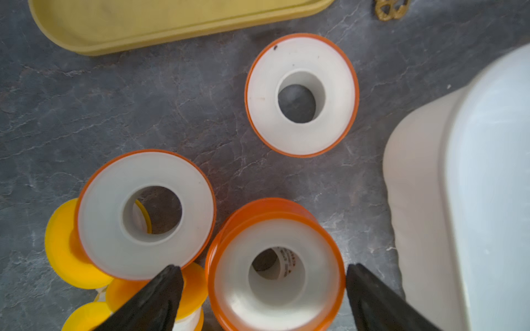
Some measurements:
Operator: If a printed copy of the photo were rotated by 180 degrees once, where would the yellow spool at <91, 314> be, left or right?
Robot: Right
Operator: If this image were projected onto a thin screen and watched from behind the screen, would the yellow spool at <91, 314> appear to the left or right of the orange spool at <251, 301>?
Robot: Right
